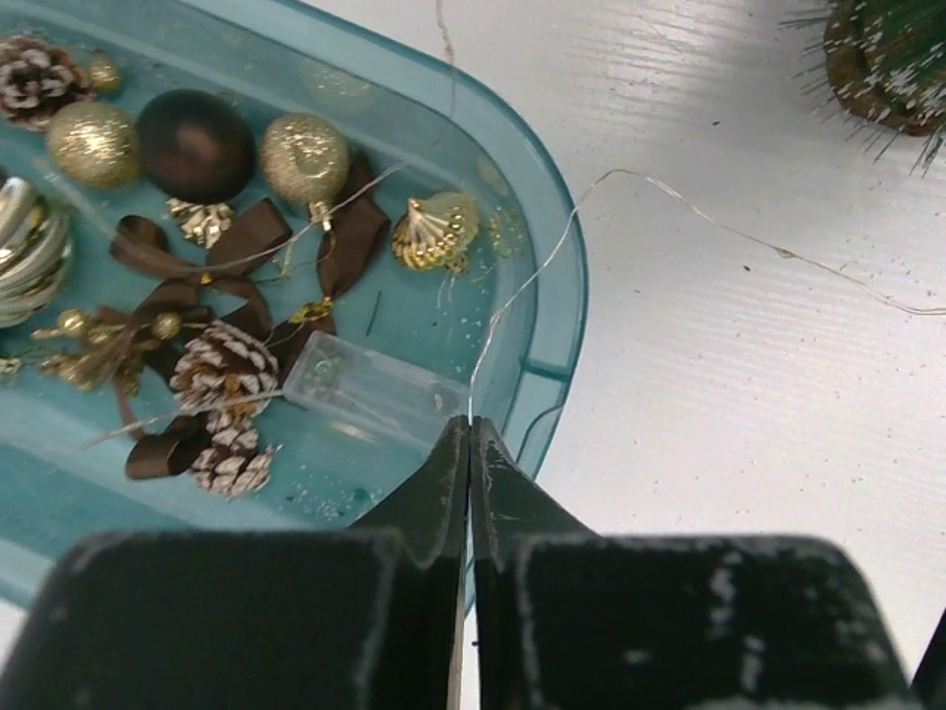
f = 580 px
Question: left or right: which way must the gold ball at (x=90, y=133) shift to be centred horizontally in the frame?
1) right
2) left
Answer: 1)

Question: Does the brown ball at (x=198, y=147) come in narrower than 4 inches?
1) Yes
2) No
Answer: 1)

Question: Toward which side of the frame must the brown ball at (x=198, y=147) be moved to get to the frosted pinecone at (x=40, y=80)? Select left or right.
1) right
2) left
Answer: 2)

